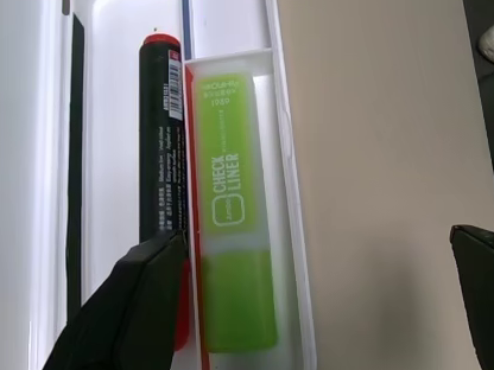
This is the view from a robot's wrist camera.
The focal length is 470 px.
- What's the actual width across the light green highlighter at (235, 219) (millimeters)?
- 23 millimeters
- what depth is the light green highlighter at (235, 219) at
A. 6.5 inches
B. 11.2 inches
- A.
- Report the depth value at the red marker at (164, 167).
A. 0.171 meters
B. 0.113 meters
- A.
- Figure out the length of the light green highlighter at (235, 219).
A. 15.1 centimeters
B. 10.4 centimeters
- B.
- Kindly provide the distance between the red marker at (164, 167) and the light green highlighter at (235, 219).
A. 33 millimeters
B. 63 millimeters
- A.
